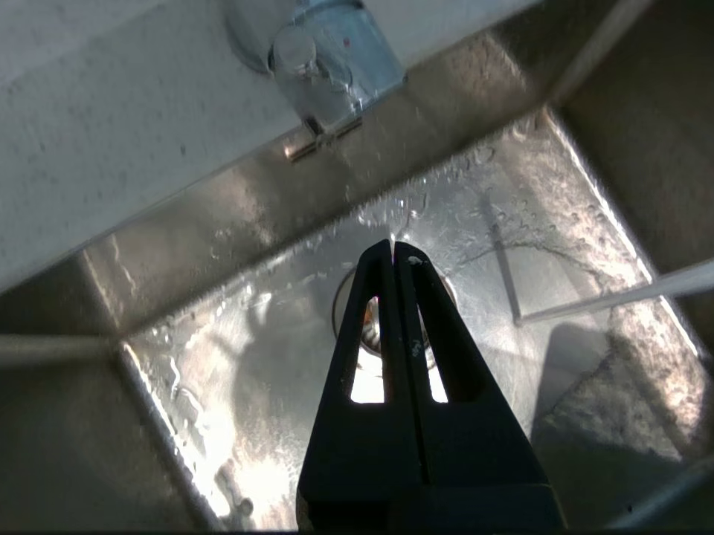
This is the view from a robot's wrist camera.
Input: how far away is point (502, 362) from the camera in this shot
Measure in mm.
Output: 443 mm
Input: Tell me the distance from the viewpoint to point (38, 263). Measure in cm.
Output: 22.4 cm
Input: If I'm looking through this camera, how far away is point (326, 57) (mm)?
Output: 168 mm
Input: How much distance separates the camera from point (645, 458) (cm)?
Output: 43.3 cm
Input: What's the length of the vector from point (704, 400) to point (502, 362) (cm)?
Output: 19.1 cm
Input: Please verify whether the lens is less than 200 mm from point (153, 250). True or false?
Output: false
